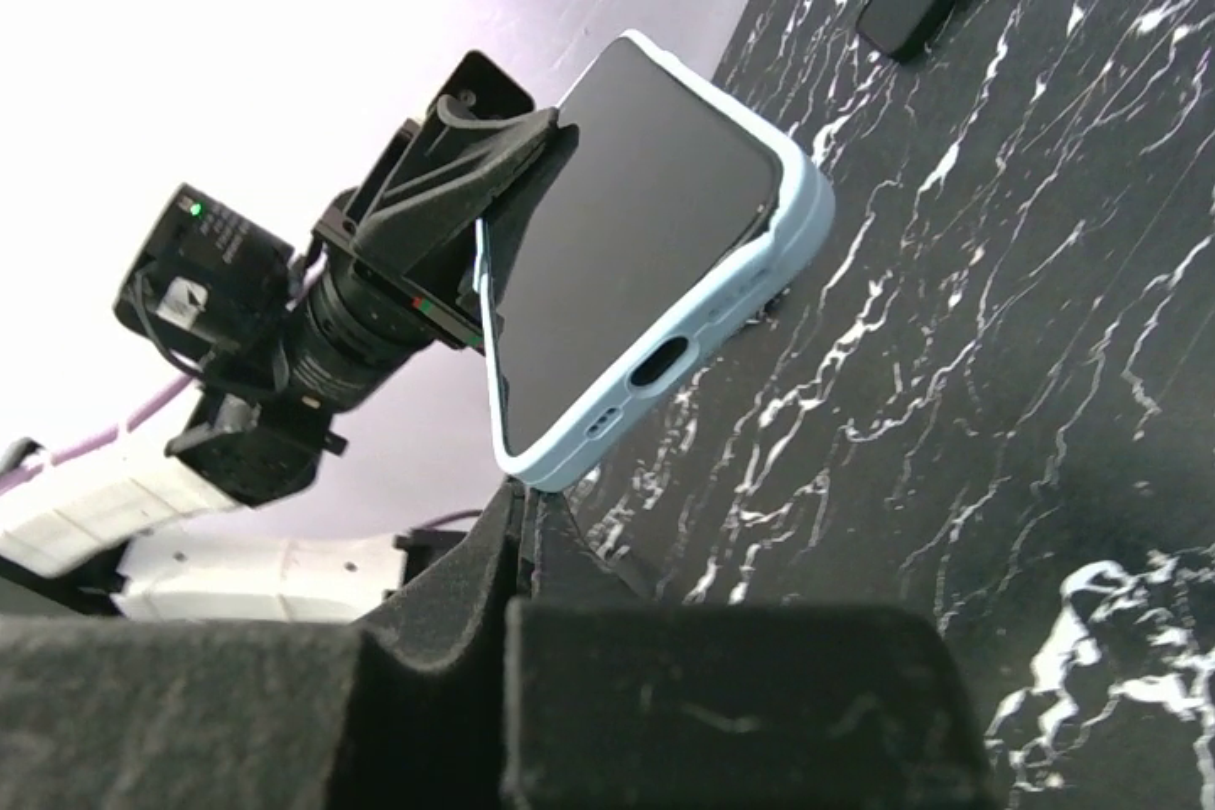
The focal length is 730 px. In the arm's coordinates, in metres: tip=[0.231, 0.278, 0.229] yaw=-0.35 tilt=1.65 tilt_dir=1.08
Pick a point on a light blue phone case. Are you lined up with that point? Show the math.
Light blue phone case: at (804, 205)
Spot straight below the gripper: (1158, 723)
Gap right in the image ≈ 0.077 m (measured parallel to the ground, though from here the point appears left of the landing spot)
Gap up in the image ≈ -0.001 m
Image right, in the arm's axes = (cos(yaw), sin(yaw)) = (cos(-0.35), sin(-0.35)) = (0.939, -0.343)
Image up, in the arm's axes = (-sin(yaw), cos(yaw)) = (0.343, 0.939)
Move = gap right × image right + gap up × image up = 0.077 × (0.939, -0.343) + (-0.001) × (0.343, 0.939) = (0.072, -0.027) m
Target = tip + move = (0.231, 0.278) + (0.072, -0.027) = (0.303, 0.251) m
Distance to move = √(0.072² + (-0.027)²) = 0.077 m
Lined up (within 0.02 m)? 0.077 ≥ 0.02, so no
